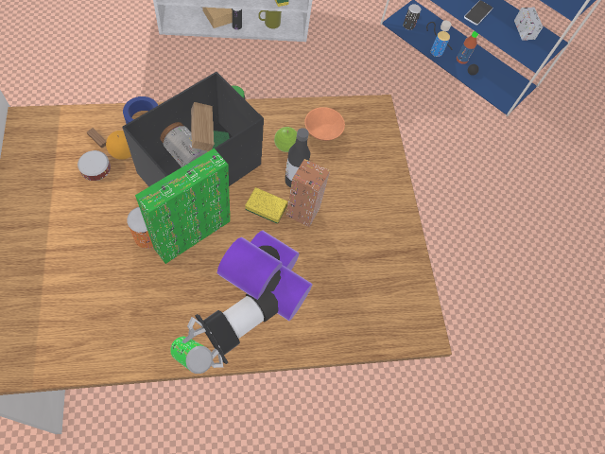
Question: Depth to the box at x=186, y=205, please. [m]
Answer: Around 1.26 meters

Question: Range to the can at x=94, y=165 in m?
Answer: Around 1.50 meters

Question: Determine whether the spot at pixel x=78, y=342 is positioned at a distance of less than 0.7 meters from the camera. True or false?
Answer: False

